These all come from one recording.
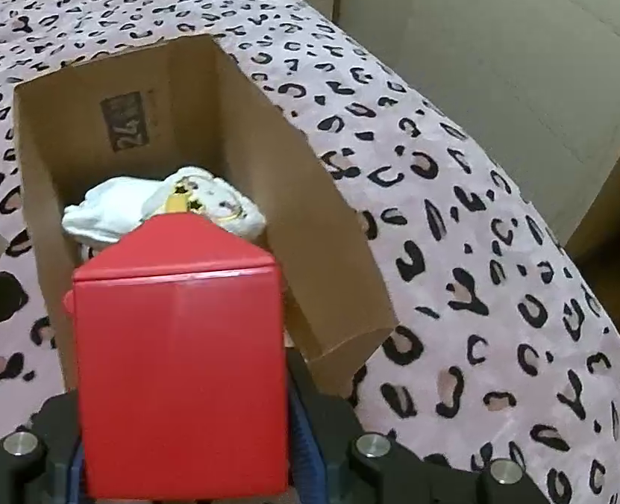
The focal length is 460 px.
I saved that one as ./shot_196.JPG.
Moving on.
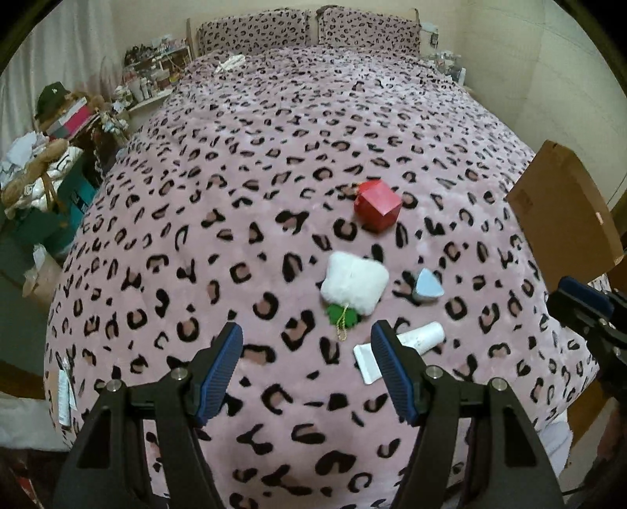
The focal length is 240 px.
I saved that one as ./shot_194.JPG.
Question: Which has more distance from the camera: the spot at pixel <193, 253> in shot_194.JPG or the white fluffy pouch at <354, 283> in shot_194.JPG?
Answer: Looks like the spot at pixel <193, 253> in shot_194.JPG.

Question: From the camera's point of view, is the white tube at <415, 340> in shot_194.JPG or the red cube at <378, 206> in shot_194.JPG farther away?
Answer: The red cube is farther.

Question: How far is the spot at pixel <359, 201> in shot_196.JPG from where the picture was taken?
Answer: It's 44.0 centimetres away.

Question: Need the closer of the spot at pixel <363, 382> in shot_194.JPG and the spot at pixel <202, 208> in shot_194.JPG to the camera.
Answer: the spot at pixel <363, 382> in shot_194.JPG

